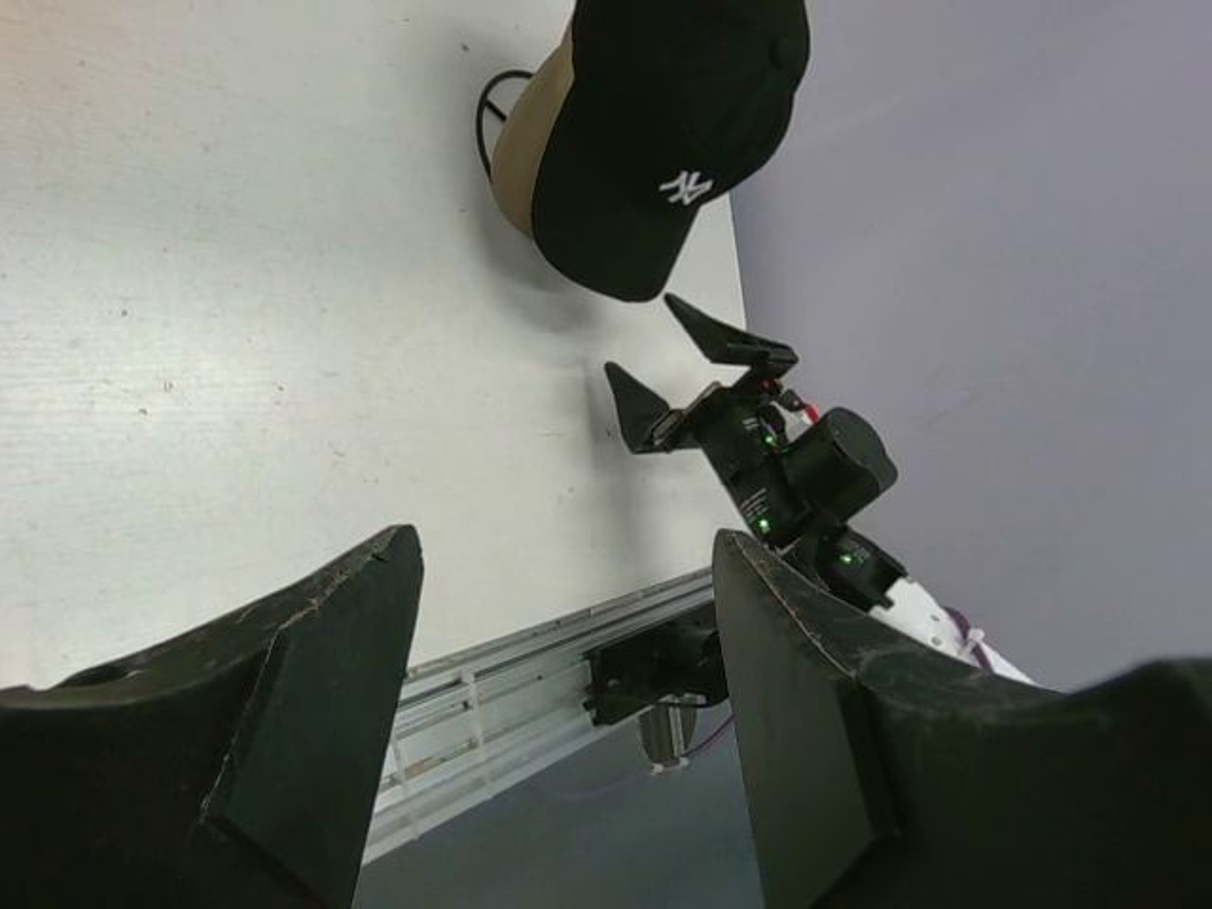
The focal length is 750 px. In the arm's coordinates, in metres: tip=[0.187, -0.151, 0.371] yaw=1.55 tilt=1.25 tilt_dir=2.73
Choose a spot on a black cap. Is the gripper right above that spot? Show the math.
Black cap: at (678, 99)
Where the gripper would land: (70, 574)
Offset right in the image ≈ 0.258 m
Offset up in the image ≈ 0.314 m
Image right, in the arm's axes = (cos(yaw), sin(yaw)) = (cos(1.55), sin(1.55)) = (0.021, 1.000)
Image up, in the arm's axes = (-sin(yaw), cos(yaw)) = (-1.000, 0.021)
Move = offset right · image right + offset up · image up = 0.258 · (0.021, 1.000) + 0.314 · (-1.000, 0.021) = (-0.309, 0.265) m
Goal = tip + move = (0.187, -0.151) + (-0.309, 0.265) = (-0.122, 0.114) m
Length of the move = √((-0.309)² + 0.265²) = 0.407 m
Lined up (within 0.02 m)? 0.407 ≥ 0.02, so no
